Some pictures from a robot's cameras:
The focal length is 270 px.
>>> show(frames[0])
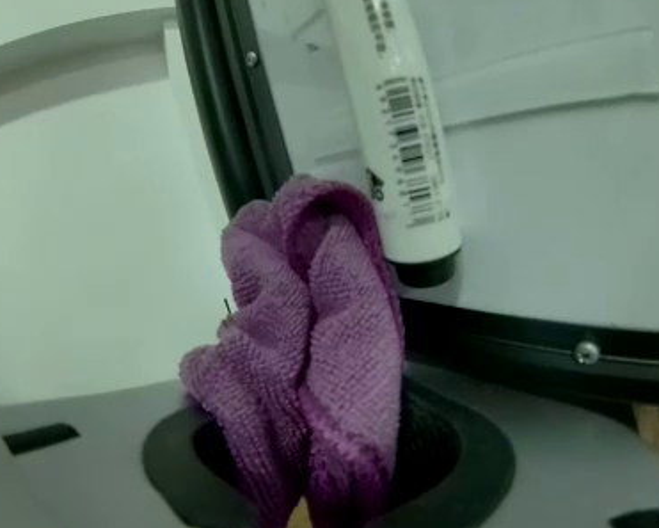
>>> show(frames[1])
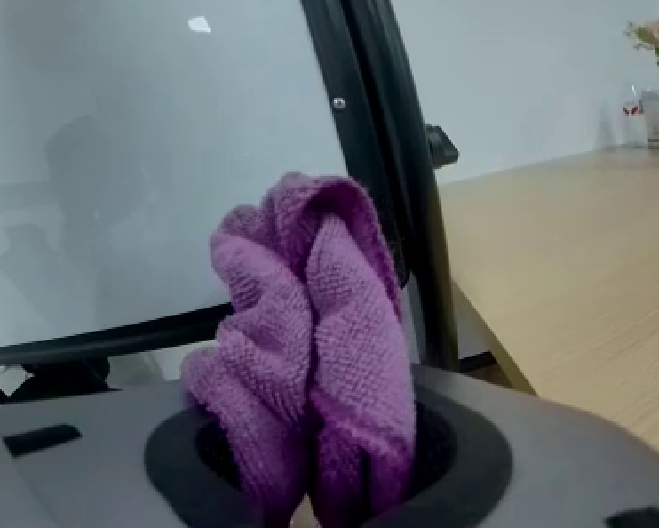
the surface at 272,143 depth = 12 cm
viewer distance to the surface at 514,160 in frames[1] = 63 cm
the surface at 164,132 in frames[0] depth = 72 cm
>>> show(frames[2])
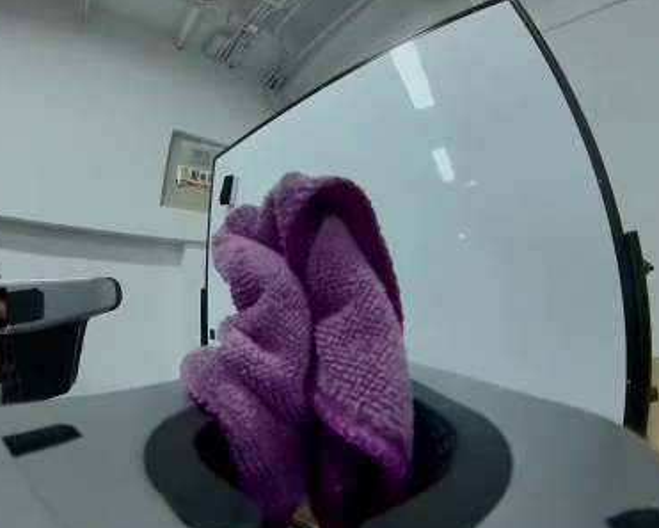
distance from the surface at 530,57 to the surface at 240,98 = 223 cm
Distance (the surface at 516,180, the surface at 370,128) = 35 cm
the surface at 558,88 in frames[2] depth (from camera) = 33 cm
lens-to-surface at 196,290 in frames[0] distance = 86 cm
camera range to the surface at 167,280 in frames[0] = 81 cm
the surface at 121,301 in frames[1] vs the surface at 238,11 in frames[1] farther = the surface at 121,301 in frames[1]
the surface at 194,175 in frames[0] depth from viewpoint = 81 cm
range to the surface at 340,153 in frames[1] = 12 cm
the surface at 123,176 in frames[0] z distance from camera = 68 cm
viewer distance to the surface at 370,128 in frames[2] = 59 cm
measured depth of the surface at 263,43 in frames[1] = 10 cm
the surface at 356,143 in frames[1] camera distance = 12 cm
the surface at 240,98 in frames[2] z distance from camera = 197 cm
